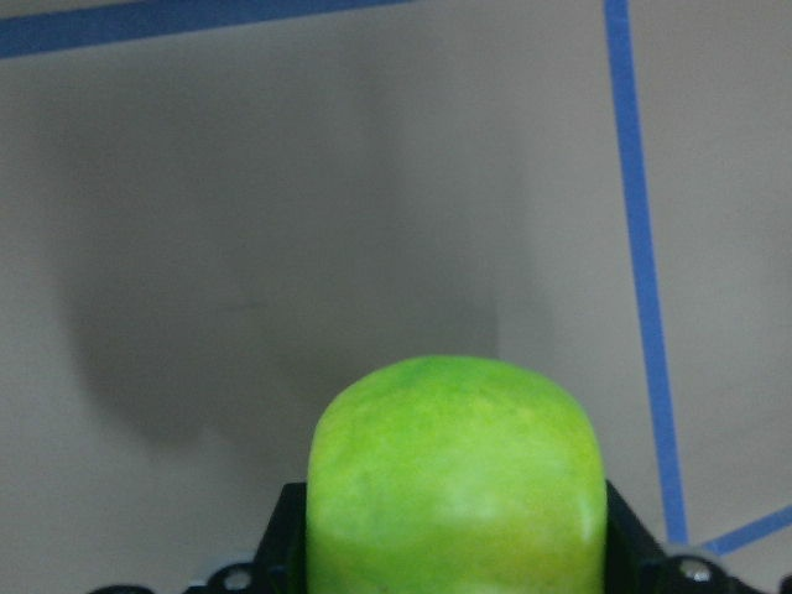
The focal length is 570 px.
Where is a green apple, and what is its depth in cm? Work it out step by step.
Location: (458, 475)
Opposite edges: (308, 475), (603, 475)
Span in pixels = 603 - 308 = 295 px
Real span ≈ 7.0 cm
Distance = focal length × real span / span in pixels = 570 × 7.0 / 295 = 13.5 cm
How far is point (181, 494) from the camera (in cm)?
18.1
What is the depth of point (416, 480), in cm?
12.6
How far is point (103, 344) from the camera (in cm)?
16.8
